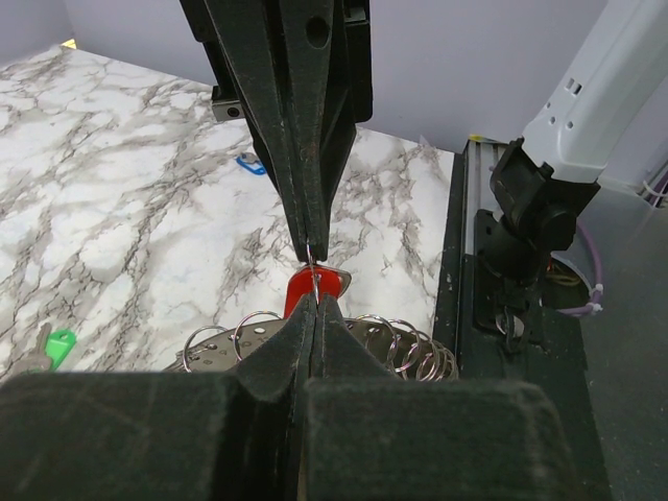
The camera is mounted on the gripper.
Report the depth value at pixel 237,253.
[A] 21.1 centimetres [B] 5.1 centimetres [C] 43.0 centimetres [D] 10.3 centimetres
C
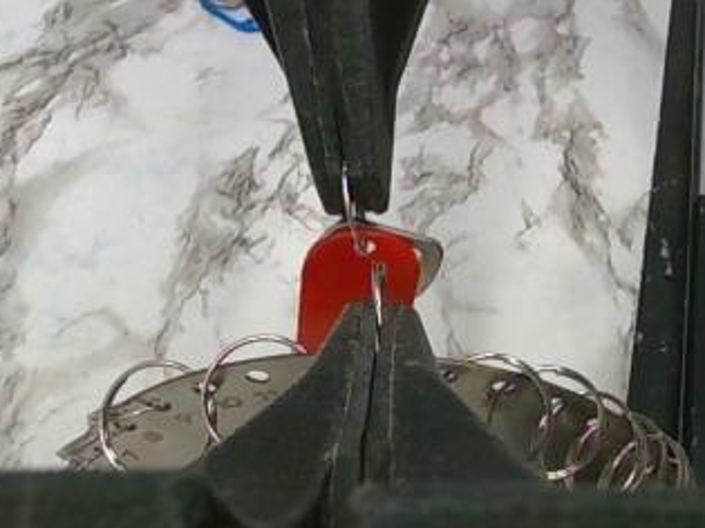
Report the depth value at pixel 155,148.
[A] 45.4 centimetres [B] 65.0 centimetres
A
